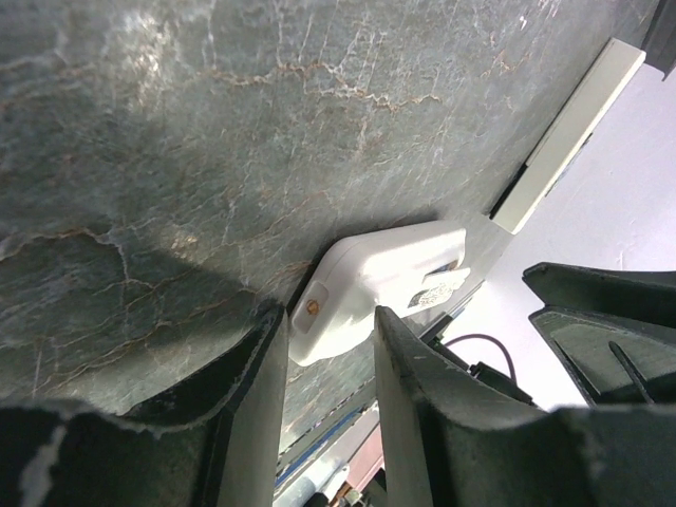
- the long plain white bar located at (571,132) distance from viewpoint: 334 mm
- direct distance the long plain white bar located at (571,132)–point (216,85): 330 mm
- point (295,37) depth value: 78 mm
- point (457,306) vs point (216,85) depth delta: 679 mm
